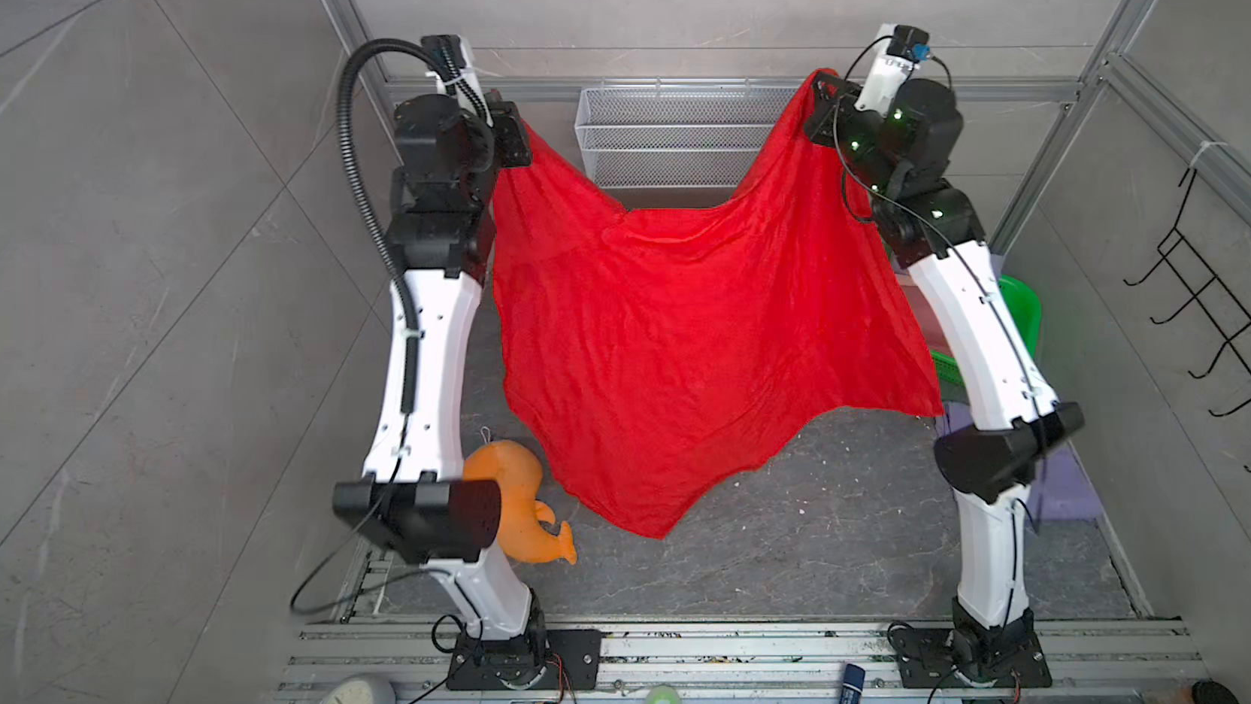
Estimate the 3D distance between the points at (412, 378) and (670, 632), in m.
0.555
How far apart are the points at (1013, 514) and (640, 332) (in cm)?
47.7
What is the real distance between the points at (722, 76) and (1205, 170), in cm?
68.3
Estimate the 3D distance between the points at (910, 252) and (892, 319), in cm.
17.3
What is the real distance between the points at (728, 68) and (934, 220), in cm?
52.7
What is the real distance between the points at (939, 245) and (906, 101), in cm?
13.9
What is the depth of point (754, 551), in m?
0.848
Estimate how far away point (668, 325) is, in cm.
71.9
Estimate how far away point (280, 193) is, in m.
0.729
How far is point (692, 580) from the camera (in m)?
0.820
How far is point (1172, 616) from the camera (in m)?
0.804
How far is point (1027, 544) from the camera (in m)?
0.853
